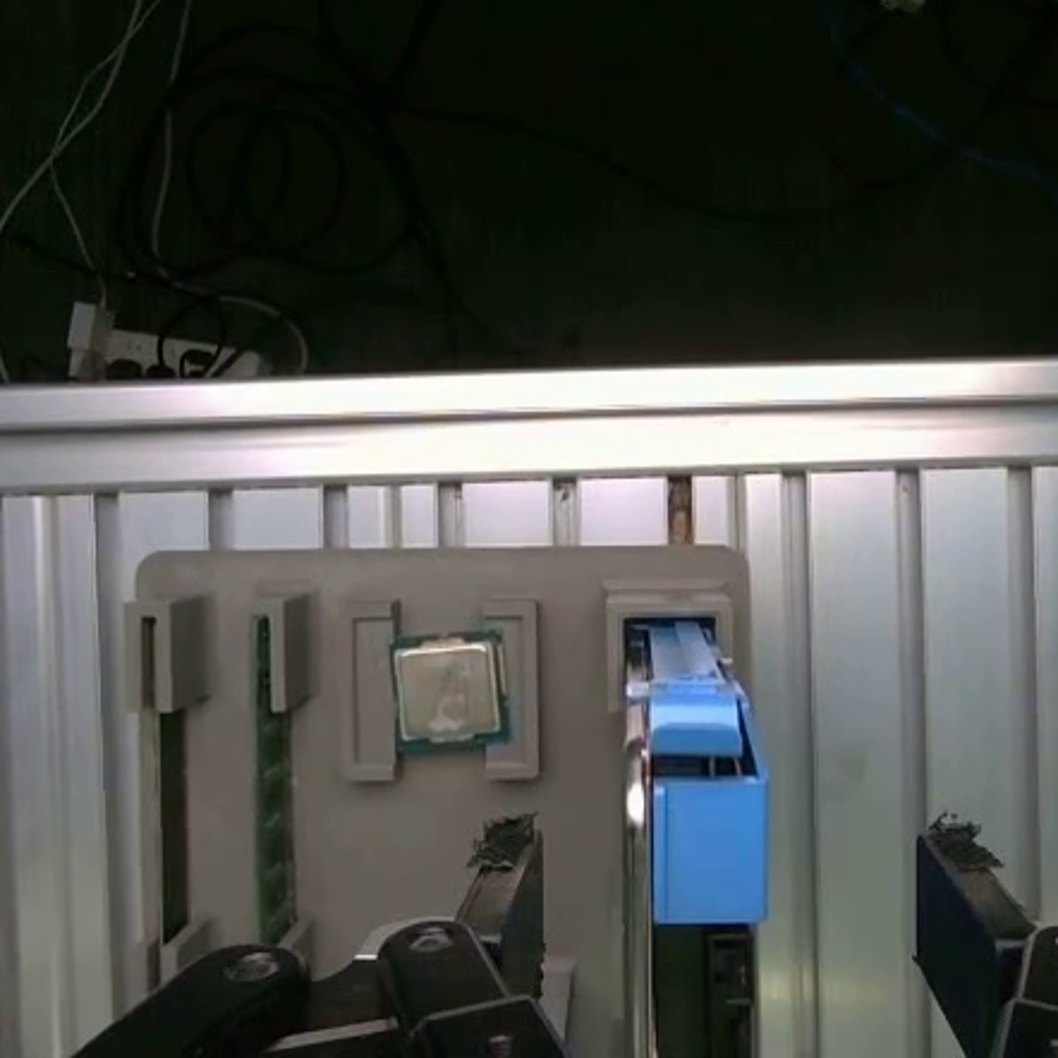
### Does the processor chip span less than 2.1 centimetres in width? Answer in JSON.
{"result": false}

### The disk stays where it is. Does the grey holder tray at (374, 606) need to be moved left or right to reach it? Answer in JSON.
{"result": "right"}

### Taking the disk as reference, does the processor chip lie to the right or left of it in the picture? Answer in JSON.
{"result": "left"}

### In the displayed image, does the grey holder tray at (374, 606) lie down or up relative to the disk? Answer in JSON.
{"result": "up"}

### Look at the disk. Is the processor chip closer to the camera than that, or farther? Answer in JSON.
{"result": "farther"}

